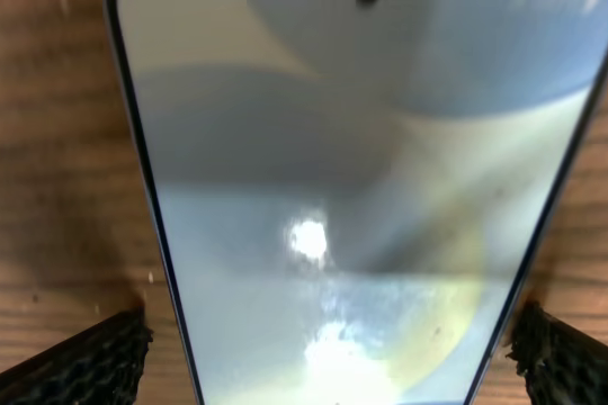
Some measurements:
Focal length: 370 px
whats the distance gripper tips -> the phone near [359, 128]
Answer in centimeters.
5.5

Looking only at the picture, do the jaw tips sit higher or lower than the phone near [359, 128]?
lower

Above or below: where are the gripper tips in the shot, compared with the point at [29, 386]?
above

